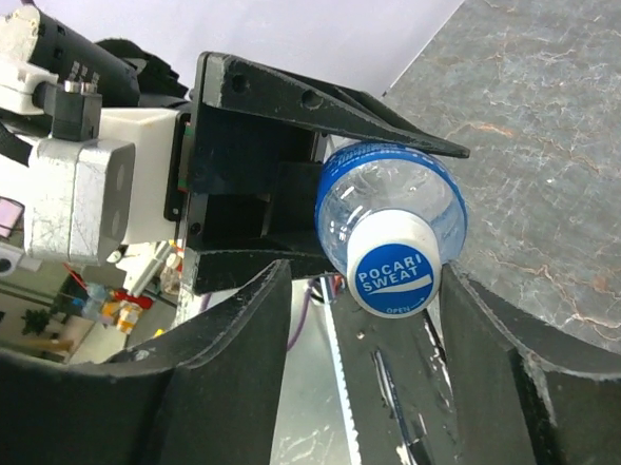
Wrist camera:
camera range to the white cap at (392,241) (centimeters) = 13.3
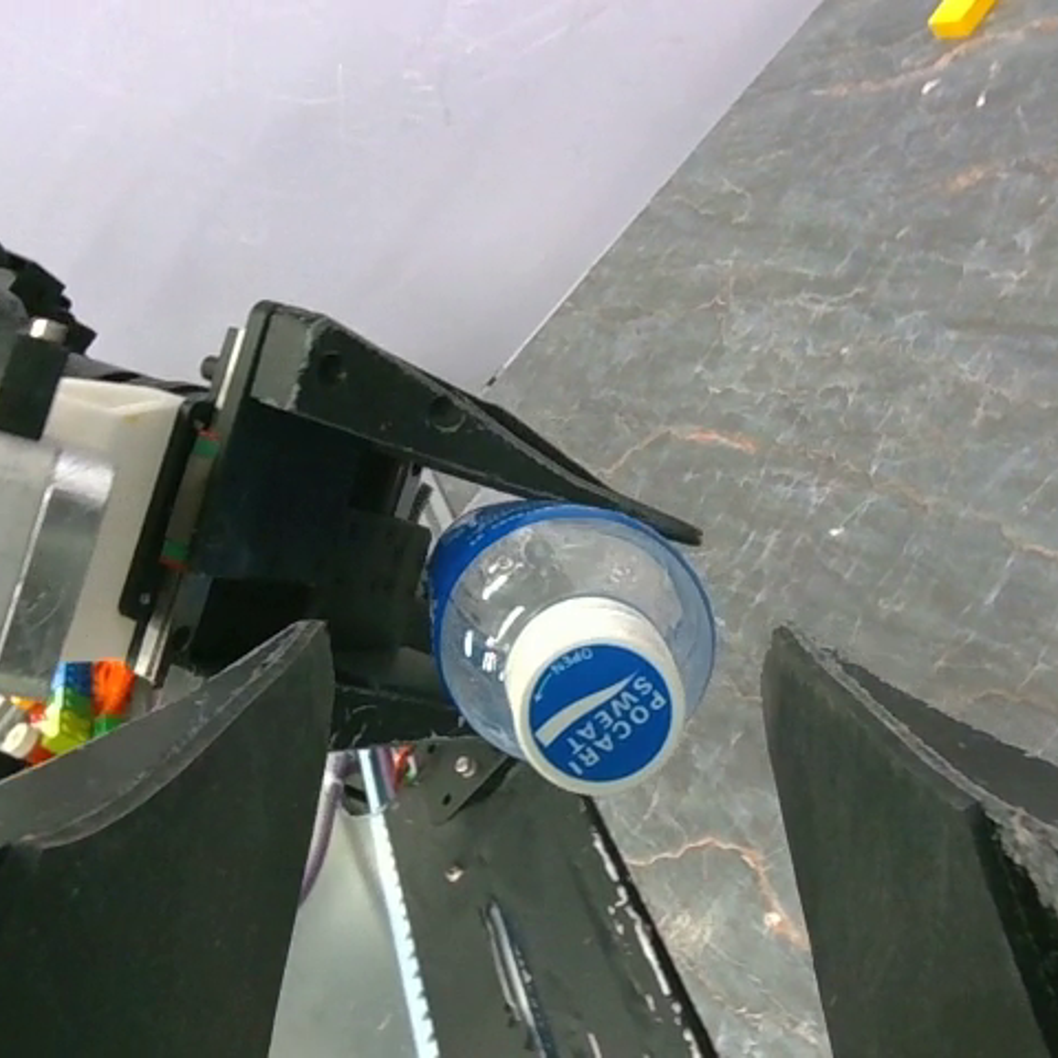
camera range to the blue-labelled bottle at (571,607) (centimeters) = 17.3
